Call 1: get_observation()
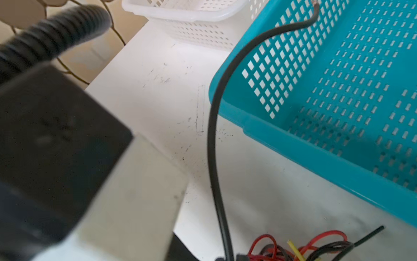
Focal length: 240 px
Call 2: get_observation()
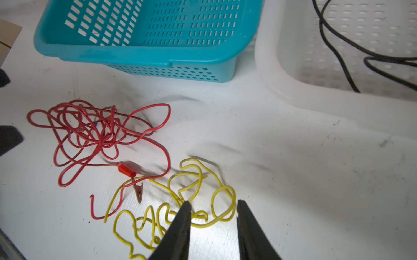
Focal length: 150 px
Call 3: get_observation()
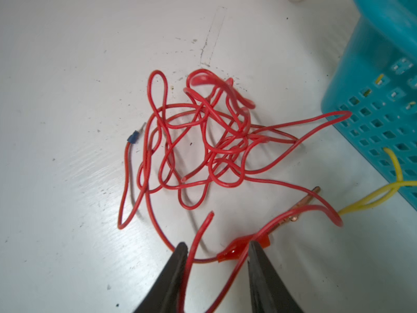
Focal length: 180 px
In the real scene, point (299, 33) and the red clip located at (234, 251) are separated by 23.1cm, point to point.
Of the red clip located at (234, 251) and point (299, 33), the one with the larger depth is point (299, 33).
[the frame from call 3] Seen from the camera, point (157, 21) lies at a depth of 20.8cm.
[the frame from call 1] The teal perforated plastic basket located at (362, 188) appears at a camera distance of 13.7cm.
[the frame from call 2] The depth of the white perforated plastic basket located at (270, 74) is 9.2cm.
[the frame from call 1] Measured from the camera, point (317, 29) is 29.7cm away.
